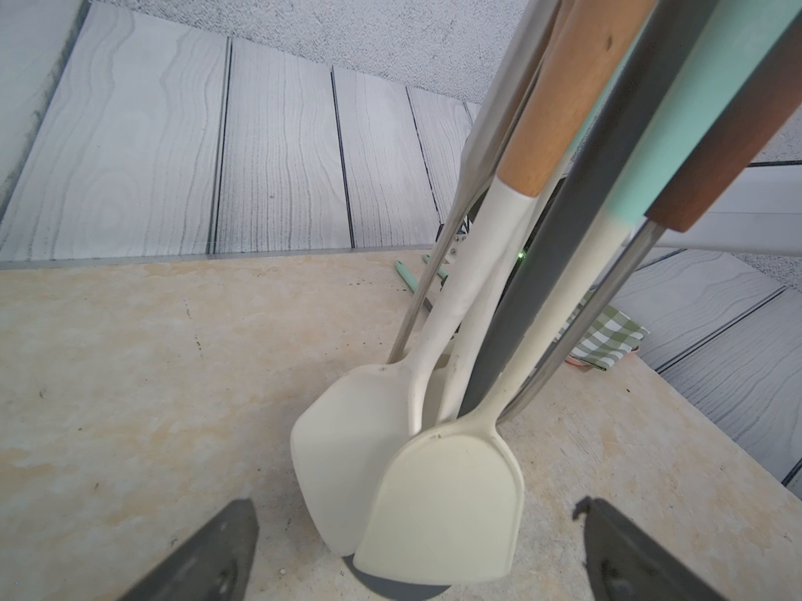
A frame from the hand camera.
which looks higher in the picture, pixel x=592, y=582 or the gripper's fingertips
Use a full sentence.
The gripper's fingertips are higher in the picture.

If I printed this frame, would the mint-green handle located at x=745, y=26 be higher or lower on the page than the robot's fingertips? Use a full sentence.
In the frame, the mint-green handle located at x=745, y=26 appears higher than the robot's fingertips.

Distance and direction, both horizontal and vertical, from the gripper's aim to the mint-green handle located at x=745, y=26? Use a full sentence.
The horizontal and vertical correction to target the mint-green handle located at x=745, y=26 is 7.9 centimeters right and 11.0 centimeters up.

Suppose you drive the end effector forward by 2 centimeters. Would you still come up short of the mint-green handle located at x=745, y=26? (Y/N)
Y

